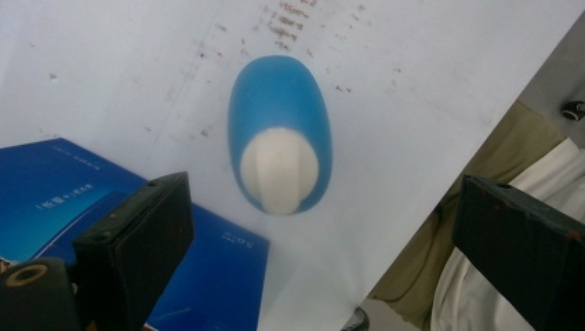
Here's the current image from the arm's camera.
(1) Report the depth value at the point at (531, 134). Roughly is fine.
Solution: Roughly 42 centimeters
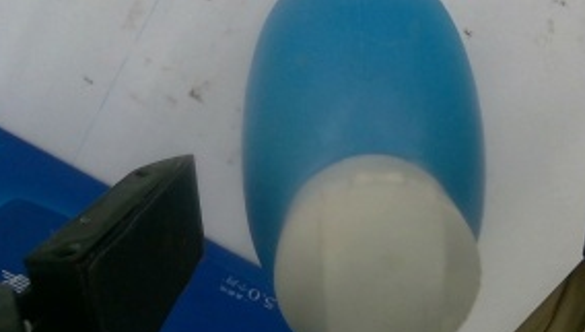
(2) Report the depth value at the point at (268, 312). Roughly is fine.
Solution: Roughly 26 centimeters
